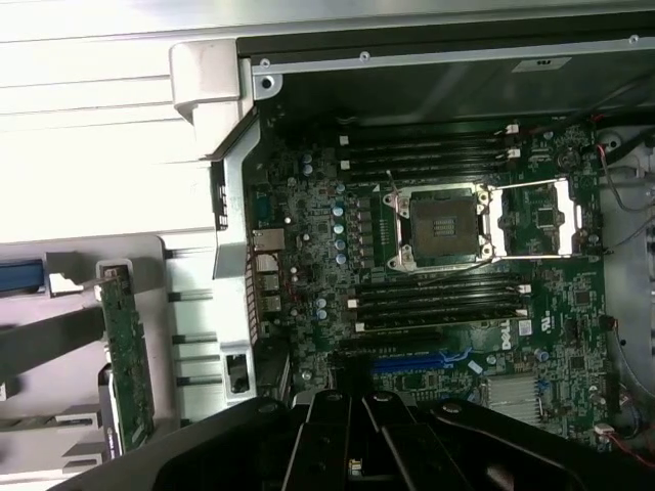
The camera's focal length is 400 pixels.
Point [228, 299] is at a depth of twenty centimetres.
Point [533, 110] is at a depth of thirty-four centimetres.
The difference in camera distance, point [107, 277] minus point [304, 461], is twenty-three centimetres.
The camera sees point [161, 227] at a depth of thirty-seven centimetres.
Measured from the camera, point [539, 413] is thirty-six centimetres away.
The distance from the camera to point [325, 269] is thirty-five centimetres.
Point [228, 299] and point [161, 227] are twenty centimetres apart.
